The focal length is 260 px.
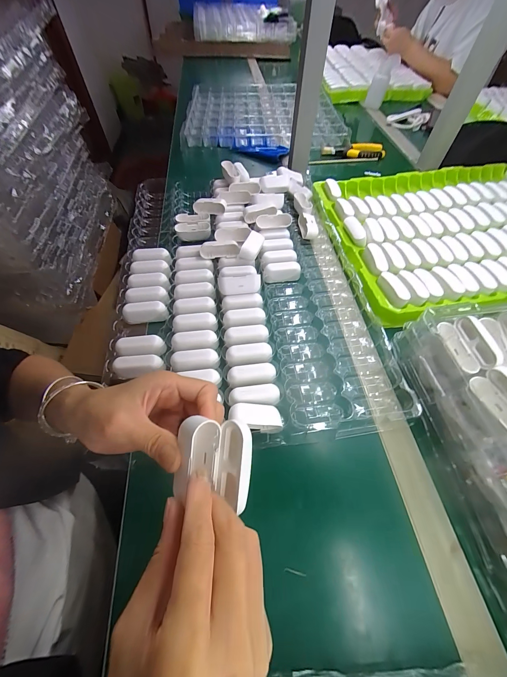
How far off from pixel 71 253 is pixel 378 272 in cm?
88.4

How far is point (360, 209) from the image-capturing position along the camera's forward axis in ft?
1.756

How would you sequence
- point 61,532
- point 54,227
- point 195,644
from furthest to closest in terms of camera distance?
point 54,227, point 61,532, point 195,644

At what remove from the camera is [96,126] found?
2.053 metres

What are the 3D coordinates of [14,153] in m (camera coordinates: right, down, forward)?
(-0.551, -0.426, 0.607)

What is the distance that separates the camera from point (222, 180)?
1.893ft

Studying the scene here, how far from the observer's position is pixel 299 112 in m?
0.540

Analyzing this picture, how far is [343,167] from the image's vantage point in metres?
0.716

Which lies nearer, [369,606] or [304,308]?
[369,606]

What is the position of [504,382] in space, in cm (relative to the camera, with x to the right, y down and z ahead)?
(25.4, 4.5, 26.6)

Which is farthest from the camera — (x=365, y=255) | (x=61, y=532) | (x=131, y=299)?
(x=365, y=255)

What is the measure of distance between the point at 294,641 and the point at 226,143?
37.80 inches

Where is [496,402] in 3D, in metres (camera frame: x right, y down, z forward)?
(0.256, 0.067, 0.277)

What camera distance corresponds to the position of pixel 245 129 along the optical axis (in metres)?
0.743

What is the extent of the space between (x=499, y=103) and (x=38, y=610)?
1.486m

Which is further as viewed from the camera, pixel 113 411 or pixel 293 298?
pixel 293 298

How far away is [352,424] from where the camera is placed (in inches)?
12.73

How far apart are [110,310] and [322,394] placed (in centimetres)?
70.0

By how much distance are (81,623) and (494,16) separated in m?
1.047

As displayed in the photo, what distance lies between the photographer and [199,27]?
4.380 ft

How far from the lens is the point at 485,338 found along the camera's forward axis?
28.7cm

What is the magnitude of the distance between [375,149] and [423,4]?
34.15 inches

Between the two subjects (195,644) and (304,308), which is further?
(304,308)
